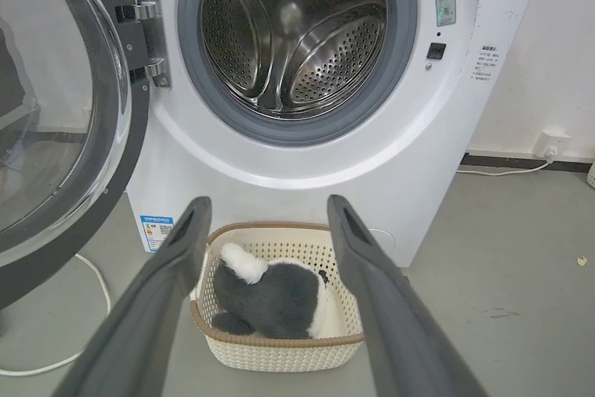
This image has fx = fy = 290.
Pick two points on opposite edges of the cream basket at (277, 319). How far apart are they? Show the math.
Physical size ≈ 25.5 cm
Edge pixels: (277, 223), (277, 372)
Size in pixels = 372 − 223 = 149 px
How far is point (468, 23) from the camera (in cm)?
38.6
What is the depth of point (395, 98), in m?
0.46
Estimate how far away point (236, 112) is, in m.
0.49
